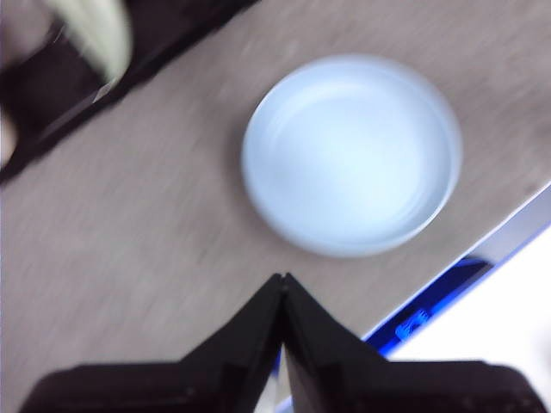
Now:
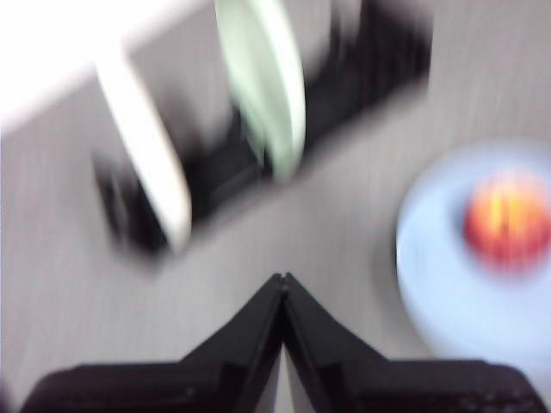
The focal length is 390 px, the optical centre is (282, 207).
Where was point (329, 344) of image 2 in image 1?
on the gripper
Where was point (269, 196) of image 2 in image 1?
[114, 123]
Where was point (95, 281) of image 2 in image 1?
out of view
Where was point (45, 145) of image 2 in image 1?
out of view
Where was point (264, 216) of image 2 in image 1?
[110, 145]
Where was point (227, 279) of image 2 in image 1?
[75, 217]
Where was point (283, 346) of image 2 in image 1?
on the gripper
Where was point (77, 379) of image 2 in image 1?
on the gripper
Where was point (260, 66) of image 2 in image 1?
out of view
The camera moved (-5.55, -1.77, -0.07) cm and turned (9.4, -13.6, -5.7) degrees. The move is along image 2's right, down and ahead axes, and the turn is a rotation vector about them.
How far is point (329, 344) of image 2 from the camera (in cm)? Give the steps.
Same point in image 1: it moves with the camera, so can't triangulate
Estimated depth ≈ 8.5 cm
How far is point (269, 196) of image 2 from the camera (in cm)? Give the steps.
Same point in image 1: (114, 123)
Lens distortion: small
Without the rotation = (114, 123) rotated by (-9.4, 13.6, 5.7) degrees = (223, 181)
Parallax in x = 223 − 269 = -46 px
Pixels from centre = 223 − 282 = -59 px
Depth = (focal length × move right − pixels from centre × move ahead) ÷ parallax = (390 × (-5.55) − (-59) × (-0.07)) ÷ (-46) = (-2164.5 − 4.13) ÷ (-46) = -2168.63 ÷ (-46) = 47.1 cm
